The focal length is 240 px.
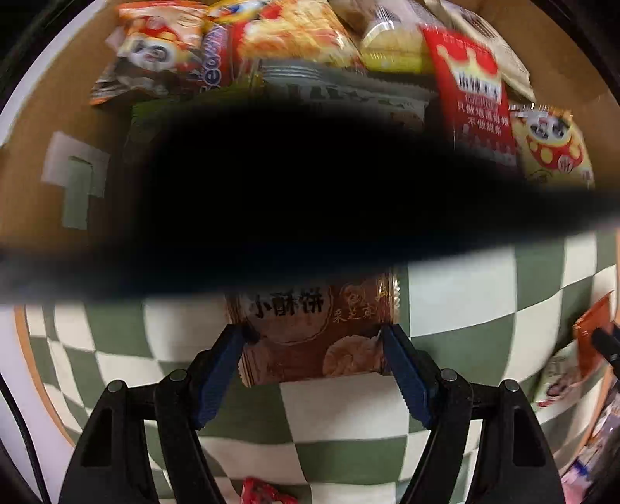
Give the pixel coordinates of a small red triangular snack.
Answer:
(259, 494)

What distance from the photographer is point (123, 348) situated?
12.8 cm

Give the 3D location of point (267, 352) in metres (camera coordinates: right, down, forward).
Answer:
(-0.023, 0.046, 0.115)

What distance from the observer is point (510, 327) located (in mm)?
114

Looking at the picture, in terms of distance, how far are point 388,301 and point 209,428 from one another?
0.153 meters

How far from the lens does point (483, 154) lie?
0.099 metres

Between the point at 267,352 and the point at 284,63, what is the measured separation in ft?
0.488

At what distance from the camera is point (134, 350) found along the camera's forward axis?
128mm

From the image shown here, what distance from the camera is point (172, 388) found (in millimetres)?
64

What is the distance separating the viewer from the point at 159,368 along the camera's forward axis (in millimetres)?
127

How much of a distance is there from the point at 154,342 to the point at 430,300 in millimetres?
173

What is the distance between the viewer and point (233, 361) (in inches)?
3.92

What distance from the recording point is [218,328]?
12.5 centimetres

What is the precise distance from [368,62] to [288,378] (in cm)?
18.1

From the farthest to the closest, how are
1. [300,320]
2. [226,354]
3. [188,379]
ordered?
1. [300,320]
2. [226,354]
3. [188,379]

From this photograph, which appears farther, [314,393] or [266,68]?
[314,393]

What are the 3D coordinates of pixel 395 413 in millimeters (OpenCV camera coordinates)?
(53, 95, 122)

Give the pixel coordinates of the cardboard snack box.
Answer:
(47,117)

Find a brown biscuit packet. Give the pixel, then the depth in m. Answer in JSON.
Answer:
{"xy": [314, 337], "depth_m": 0.114}

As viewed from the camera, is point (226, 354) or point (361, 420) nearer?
point (226, 354)
